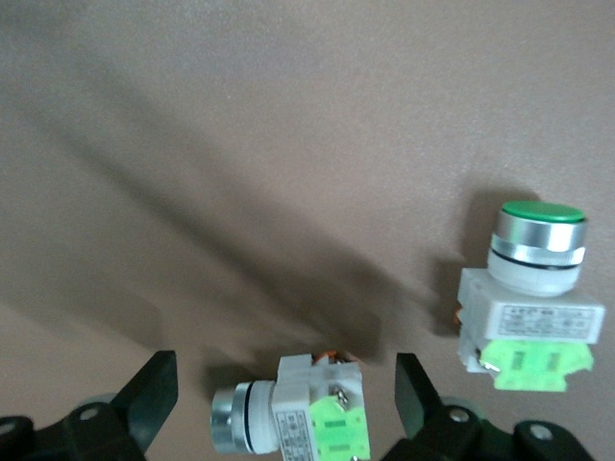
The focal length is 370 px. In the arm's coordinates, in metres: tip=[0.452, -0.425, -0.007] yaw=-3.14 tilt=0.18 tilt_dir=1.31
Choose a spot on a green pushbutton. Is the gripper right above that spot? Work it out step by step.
Green pushbutton: pixel (292, 418)
Spot straight below the gripper: (287, 375)
Gap right in the image ≈ 0.005 m
Gap up in the image ≈ 0.000 m
Image right, in the arm's axes = (cos(yaw), sin(yaw)) = (cos(-3.14), sin(-3.14)) = (-1.000, -0.002)
Image up, in the arm's axes = (-sin(yaw), cos(yaw)) = (0.002, -1.000)
Move = gap right × image right + gap up × image up = 0.005 × (-1.000, -0.002) + 0.000 × (0.002, -1.000) = (-0.005, 0.000) m
New position = tip + move = (0.452, -0.425) + (-0.005, 0.000) = (0.447, -0.425) m
Length of the move = √((-0.005)² + 0.000²) = 0.005 m
Lined up (within 0.02 m)? 0.005 < 0.02, so yes
